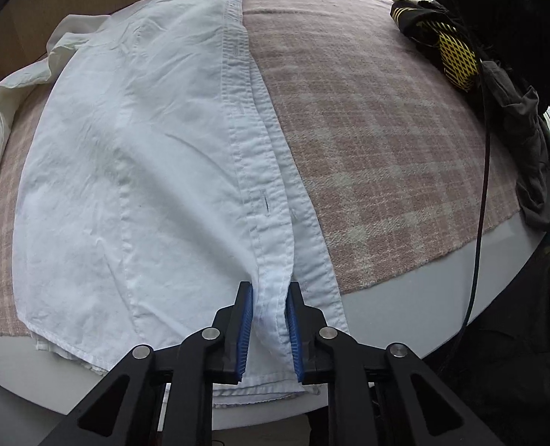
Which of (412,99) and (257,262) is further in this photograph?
(412,99)

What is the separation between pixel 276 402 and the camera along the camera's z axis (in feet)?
0.369

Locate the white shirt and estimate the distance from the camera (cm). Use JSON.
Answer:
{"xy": [131, 169], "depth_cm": 13.4}

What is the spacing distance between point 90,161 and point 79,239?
63 mm

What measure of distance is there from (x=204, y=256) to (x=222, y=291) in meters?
0.023

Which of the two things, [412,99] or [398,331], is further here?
[412,99]

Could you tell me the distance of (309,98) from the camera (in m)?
0.168

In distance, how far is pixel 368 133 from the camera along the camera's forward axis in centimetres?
16.5

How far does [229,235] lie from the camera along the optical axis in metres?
0.127

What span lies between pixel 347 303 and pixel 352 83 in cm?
19.0

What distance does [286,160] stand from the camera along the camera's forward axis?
15.1 centimetres

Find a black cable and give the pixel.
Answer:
(484, 198)

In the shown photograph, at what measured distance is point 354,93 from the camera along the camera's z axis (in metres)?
0.176

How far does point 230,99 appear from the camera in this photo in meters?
0.157

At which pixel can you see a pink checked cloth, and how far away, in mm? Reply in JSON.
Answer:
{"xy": [386, 142], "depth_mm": 165}

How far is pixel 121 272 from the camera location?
0.392 feet

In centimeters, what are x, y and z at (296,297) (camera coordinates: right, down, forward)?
(1.0, 3.4, 10.3)

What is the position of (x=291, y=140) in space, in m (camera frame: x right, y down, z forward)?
(0.012, -0.059, 0.157)

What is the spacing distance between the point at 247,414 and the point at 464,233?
224 mm
